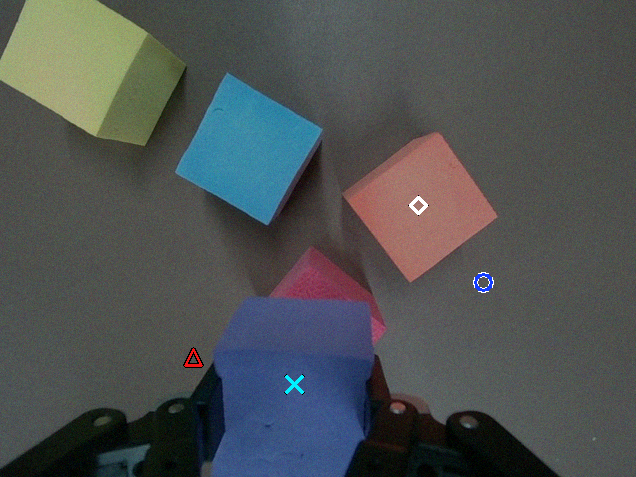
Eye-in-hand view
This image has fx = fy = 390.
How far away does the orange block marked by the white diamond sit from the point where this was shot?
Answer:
21.3 cm
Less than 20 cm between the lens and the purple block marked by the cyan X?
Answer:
yes
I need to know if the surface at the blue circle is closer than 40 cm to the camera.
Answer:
yes
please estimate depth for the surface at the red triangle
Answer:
29.2 cm
